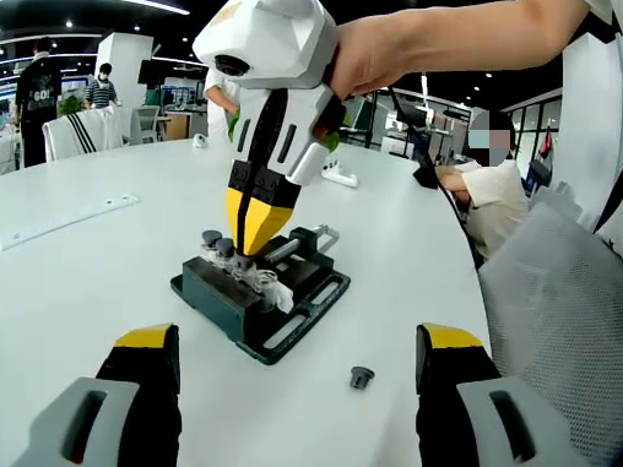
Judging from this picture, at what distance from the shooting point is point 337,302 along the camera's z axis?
0.266 metres

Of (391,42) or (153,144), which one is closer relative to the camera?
(391,42)

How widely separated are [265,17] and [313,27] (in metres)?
0.028

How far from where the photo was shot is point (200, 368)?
162 millimetres

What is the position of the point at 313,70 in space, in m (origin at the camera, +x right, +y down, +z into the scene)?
(0.003, -0.095, 0.130)

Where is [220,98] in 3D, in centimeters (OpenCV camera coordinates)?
(-52.4, -78.6, 128.7)

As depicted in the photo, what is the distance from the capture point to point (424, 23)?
0.132 meters

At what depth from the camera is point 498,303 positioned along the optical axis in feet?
0.908

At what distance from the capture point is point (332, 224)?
45.0 centimetres

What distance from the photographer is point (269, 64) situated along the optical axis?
0.394 feet

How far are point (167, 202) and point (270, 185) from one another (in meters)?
0.339

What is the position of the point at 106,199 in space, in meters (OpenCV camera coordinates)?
(-0.389, -0.059, 0.372)

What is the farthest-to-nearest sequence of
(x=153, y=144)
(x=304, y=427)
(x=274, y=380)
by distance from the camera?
1. (x=153, y=144)
2. (x=274, y=380)
3. (x=304, y=427)

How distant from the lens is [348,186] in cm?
70.4

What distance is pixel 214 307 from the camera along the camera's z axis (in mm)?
191

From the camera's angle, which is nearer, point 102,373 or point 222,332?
point 102,373

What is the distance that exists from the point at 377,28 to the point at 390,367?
267mm

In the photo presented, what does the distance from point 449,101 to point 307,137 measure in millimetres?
6731

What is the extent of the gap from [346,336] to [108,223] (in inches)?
14.49

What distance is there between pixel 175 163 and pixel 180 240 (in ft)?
1.542

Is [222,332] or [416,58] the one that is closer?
[416,58]

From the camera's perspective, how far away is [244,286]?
196 millimetres

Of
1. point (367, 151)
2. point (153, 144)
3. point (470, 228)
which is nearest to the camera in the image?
point (153, 144)
